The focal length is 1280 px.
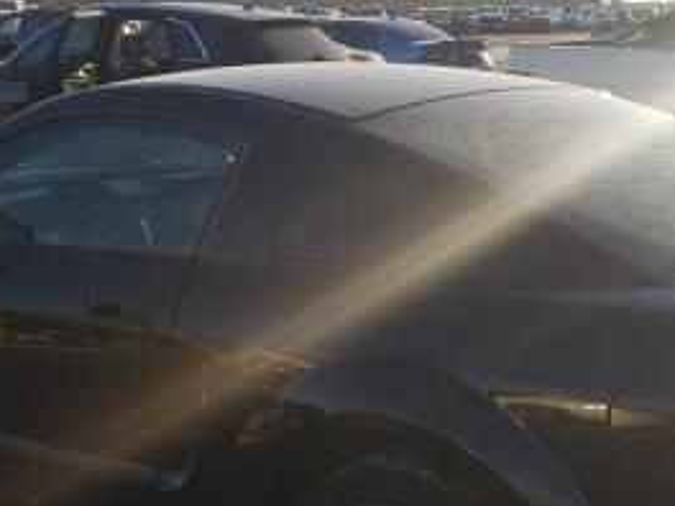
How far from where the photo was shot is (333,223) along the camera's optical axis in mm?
2975

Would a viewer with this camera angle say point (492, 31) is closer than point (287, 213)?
No

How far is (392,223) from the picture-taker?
9.48 ft

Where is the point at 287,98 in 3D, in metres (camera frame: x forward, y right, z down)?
(3.25, -0.12, -0.38)

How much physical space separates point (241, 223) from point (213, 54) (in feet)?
24.6

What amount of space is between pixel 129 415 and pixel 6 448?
20.6 inches

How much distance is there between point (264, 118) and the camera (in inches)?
126

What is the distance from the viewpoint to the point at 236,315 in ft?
9.86

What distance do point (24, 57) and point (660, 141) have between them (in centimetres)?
1004

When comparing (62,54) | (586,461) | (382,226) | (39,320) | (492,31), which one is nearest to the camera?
(586,461)

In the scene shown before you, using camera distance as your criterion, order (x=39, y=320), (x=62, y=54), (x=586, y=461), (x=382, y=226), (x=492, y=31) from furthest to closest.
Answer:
(x=492, y=31) → (x=62, y=54) → (x=39, y=320) → (x=382, y=226) → (x=586, y=461)

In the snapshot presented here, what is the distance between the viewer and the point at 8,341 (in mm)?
3524

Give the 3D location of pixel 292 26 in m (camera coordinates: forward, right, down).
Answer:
(10.83, -0.36, -1.86)

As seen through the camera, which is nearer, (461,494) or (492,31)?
(461,494)

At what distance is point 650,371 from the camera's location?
237 centimetres

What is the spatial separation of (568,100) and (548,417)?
1346mm

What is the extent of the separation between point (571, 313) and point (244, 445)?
875 mm

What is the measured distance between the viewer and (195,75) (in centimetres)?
365

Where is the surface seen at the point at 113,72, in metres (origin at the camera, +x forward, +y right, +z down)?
(11.27, -1.90, -1.52)

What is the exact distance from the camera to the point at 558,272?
2.61 m

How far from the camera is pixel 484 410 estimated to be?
2540 millimetres

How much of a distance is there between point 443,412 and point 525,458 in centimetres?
21

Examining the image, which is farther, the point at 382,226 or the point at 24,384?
the point at 24,384
